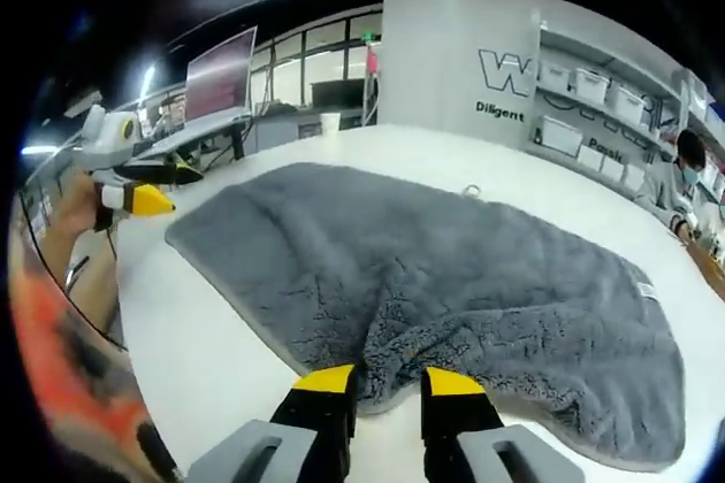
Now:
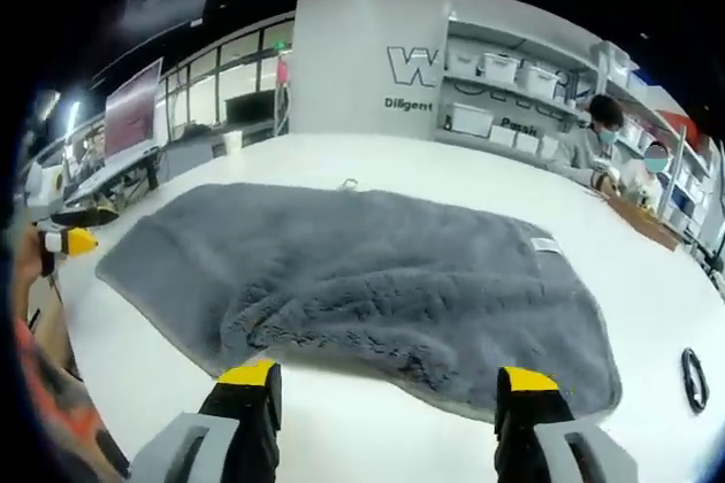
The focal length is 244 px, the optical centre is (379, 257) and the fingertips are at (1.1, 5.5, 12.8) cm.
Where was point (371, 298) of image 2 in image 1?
[540, 336]
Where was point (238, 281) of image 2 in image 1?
[371, 286]
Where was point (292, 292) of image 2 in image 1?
[459, 317]
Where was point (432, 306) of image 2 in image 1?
[585, 350]
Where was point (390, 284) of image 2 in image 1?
[558, 323]
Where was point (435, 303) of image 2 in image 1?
[587, 346]
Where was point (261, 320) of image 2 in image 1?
[424, 349]
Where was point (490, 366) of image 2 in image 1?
[618, 415]
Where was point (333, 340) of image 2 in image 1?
[509, 382]
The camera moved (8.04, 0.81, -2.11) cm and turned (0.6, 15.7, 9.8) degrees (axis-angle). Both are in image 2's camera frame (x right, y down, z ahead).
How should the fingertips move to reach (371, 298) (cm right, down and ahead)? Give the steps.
Match in image 1: (540, 336)
Lens distortion: too large to triangulate
Depth by eye ≈ 17.3 cm
Right of the camera = (x - centre x) * depth / focal length = (371 - 379) * 17.3 / 244 = -0.6 cm
Down from the camera = (y - centre y) * depth / focal length = (298 - 257) * 17.3 / 244 = 2.9 cm
Offset = (right, down, depth) - fingertips = (-0.6, 2.9, 17.3) - (1.1, 5.5, 12.8) = (-1.7, -2.6, 4.5) cm
Would closing now pinch that exact spot? no
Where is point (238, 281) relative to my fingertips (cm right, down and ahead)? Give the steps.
Match in image 1: (371, 286)
Lens distortion: too large to triangulate
Depth by eye ≈ 19.5 cm
Right of the camera ≈ -12.8 cm
Down from the camera ≈ 2.1 cm
Offset = (right, down, depth) - fingertips = (-12.8, 2.1, 19.5) - (1.1, 5.5, 12.8) = (-13.9, -3.4, 6.7) cm
Would closing now pinch that exact spot? no
